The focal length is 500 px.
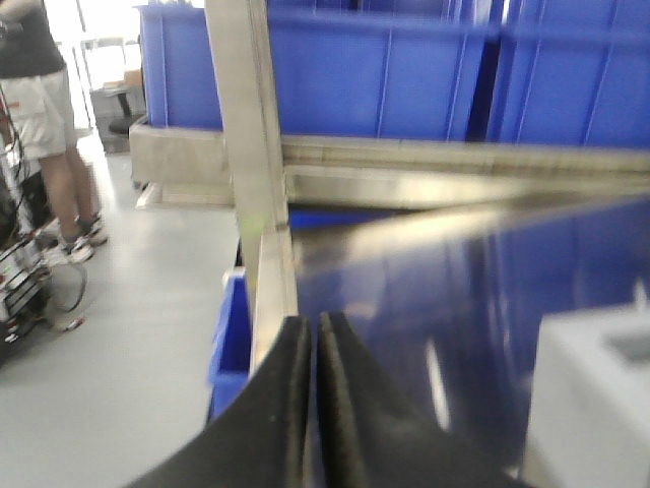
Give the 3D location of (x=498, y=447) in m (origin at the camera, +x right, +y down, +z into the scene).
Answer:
(0.110, 0.133, 0.299)

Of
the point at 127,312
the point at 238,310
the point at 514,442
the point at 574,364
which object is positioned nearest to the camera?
the point at 574,364

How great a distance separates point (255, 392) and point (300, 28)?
2.024 ft

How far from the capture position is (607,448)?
0.751 feet

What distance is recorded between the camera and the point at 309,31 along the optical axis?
25.16 inches

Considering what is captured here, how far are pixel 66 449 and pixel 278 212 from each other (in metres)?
1.10

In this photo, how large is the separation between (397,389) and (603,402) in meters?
0.19

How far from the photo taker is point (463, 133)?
0.71 m

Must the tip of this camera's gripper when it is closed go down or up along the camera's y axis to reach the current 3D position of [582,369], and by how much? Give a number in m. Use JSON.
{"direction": "down", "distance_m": 0.041}

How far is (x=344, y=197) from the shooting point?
2.096 ft

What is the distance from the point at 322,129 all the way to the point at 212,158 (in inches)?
6.20

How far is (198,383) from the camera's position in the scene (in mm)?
1517

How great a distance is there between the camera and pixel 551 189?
658 mm

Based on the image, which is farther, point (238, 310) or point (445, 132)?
point (238, 310)

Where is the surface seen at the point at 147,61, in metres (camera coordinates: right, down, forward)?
(-0.210, -0.206, 0.649)

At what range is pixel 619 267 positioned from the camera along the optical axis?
48.3 cm

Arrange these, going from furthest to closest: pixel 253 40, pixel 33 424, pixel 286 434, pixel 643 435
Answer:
1. pixel 33 424
2. pixel 253 40
3. pixel 643 435
4. pixel 286 434

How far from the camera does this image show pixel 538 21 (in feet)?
2.17

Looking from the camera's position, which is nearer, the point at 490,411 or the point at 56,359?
the point at 490,411

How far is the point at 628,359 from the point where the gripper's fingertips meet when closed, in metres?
0.22

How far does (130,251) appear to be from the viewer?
7.940 ft

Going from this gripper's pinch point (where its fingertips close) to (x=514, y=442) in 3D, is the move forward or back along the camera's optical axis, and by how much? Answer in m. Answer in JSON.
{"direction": "forward", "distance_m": 0.181}

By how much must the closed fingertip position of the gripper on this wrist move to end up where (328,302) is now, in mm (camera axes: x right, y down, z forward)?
(15, 44, 343)

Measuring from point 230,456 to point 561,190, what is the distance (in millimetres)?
686

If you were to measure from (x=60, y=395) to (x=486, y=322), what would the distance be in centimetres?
148.7

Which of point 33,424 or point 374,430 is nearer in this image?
point 374,430

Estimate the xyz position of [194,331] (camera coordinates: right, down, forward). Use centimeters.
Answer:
(-41.0, 38.5, 176.5)
